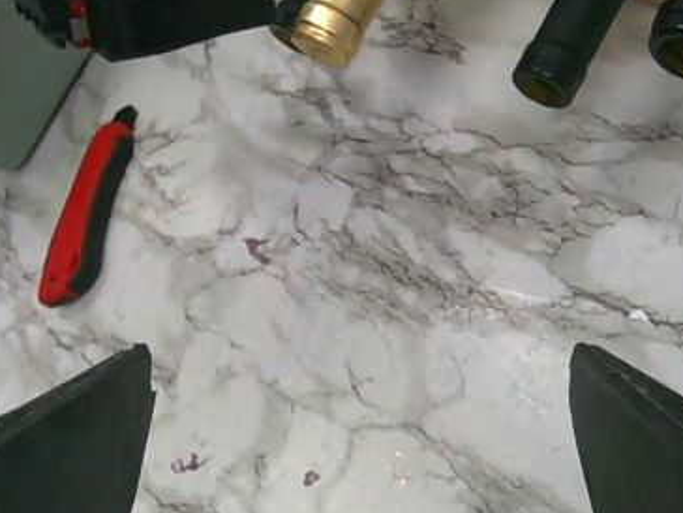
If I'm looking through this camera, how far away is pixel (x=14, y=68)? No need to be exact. roughly 0.57 m
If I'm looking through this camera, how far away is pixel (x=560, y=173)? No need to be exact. roughly 0.39 m
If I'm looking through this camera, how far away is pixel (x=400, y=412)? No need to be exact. roughly 0.38 m
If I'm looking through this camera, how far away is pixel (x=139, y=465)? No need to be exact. roughly 0.14 m
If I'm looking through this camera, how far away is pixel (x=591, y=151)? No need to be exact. roughly 0.38 m
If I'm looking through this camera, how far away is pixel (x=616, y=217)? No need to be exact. roughly 0.36 m
